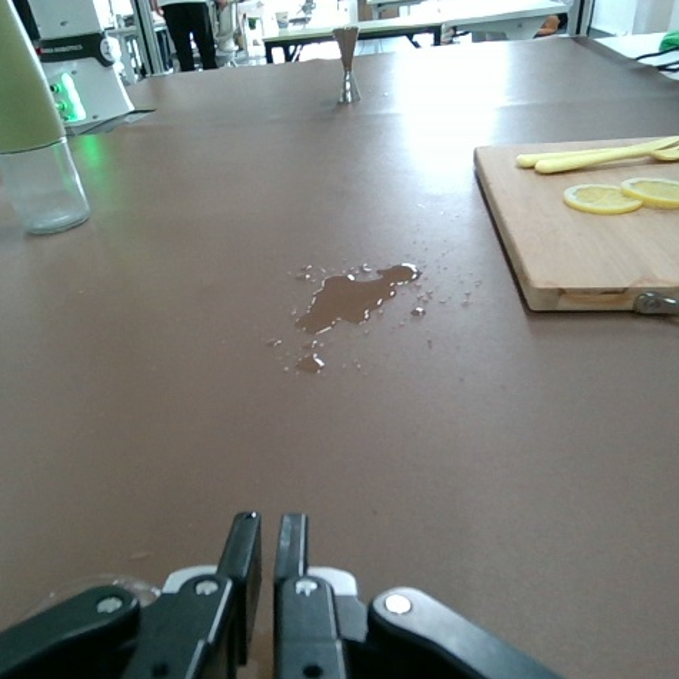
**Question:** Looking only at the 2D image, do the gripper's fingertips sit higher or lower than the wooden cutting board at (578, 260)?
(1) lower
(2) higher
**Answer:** 1

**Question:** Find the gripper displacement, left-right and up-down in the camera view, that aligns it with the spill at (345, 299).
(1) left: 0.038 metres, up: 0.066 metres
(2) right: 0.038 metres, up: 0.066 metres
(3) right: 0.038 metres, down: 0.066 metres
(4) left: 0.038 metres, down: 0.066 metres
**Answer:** 2

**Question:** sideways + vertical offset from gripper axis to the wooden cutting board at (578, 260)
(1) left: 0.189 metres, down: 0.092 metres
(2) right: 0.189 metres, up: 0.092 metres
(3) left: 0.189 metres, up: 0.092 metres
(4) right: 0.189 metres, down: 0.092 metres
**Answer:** 2

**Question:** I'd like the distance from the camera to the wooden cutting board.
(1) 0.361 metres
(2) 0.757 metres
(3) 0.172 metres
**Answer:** 1

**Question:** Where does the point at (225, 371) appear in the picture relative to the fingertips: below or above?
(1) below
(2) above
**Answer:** 2

